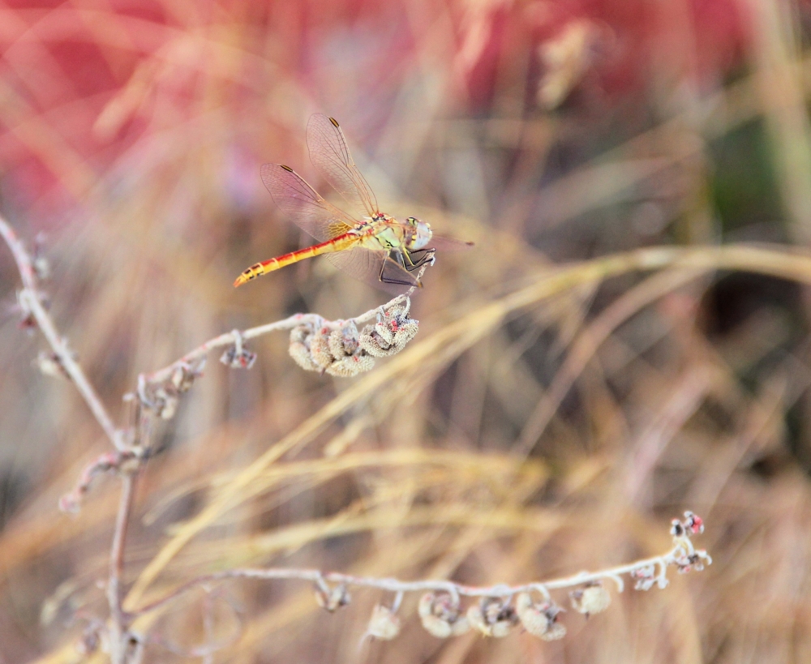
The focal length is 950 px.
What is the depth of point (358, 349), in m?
0.15
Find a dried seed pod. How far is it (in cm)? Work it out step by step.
Location: (539, 618)
Edge pixels: (516, 599), (563, 636)
Size in pixels = √((563 − 516)² + (636 − 599)²) = 60 px
Real size ≈ 1.0 cm
Depth = focal length × real size / size in pixels = 950 × 1.0 / 60 = 15.8 cm
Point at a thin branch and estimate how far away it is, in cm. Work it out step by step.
Location: (453, 589)
Edge pixels: (133, 613), (709, 560)
Size in pixels = √((709 − 133)² + (613 − 560)²) = 578 px
Real size ≈ 9.9 cm
Depth = focal length × real size / size in pixels = 950 × 9.9 / 578 = 16.3 cm
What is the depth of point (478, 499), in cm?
24.5
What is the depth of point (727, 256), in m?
0.24
